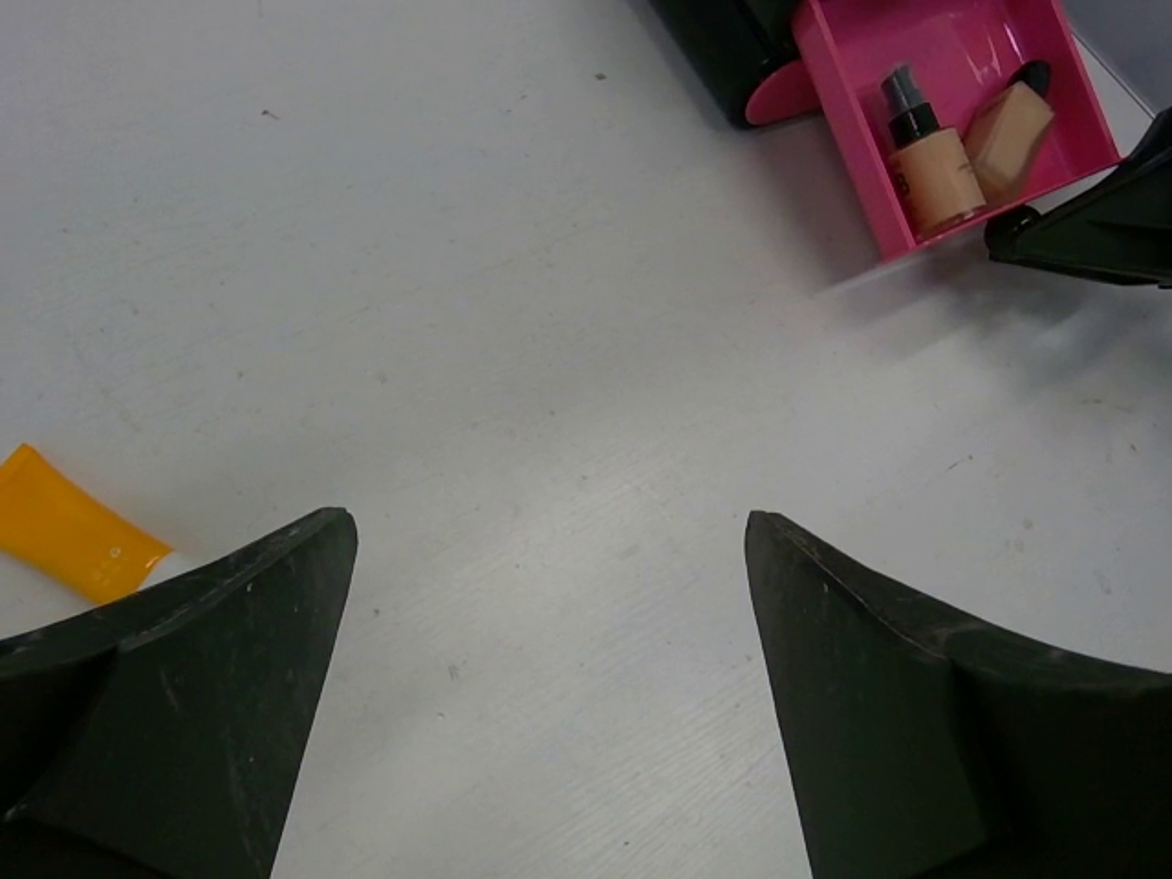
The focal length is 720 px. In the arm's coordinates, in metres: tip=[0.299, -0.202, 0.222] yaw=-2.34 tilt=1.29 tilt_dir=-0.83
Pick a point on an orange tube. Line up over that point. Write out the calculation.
Orange tube: at (55, 526)
Spot straight below the gripper: (480, 648)
Offset right in the image ≈ -0.187 m
Offset up in the image ≈ 0.044 m
Image right, in the arm's axes = (cos(yaw), sin(yaw)) = (cos(-2.34), sin(-2.34)) = (-0.696, -0.718)
Image up, in the arm's axes = (-sin(yaw), cos(yaw)) = (0.718, -0.696)
Move = offset right × image right + offset up × image up = -0.187 × (-0.696, -0.718) + 0.044 × (0.718, -0.696) = (0.162, 0.104) m
New position = tip + move = (0.299, -0.202) + (0.162, 0.104) = (0.461, -0.098) m
Distance to move = √(0.162² + 0.104²) = 0.193 m
Lined up before moving (within 0.02 m)? 0.193 ≥ 0.02, so no
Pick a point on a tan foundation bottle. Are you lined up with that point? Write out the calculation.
Tan foundation bottle: at (934, 174)
Spot straight below the gripper: (480, 648)
Offset right in the image ≈ 0.226 m
Offset up in the image ≈ 0.242 m
Image right, in the arm's axes = (cos(yaw), sin(yaw)) = (cos(-2.34), sin(-2.34)) = (-0.696, -0.718)
Image up, in the arm's axes = (-sin(yaw), cos(yaw)) = (0.718, -0.696)
Move = offset right × image right + offset up × image up = 0.226 × (-0.696, -0.718) + 0.242 × (0.718, -0.696) = (0.016, -0.331) m
New position = tip + move = (0.299, -0.202) + (0.016, -0.331) = (0.315, -0.533) m
Distance to move = √(0.016² + (-0.331)²) = 0.331 m
Lined up (within 0.02 m)? 0.331 ≥ 0.02, so no
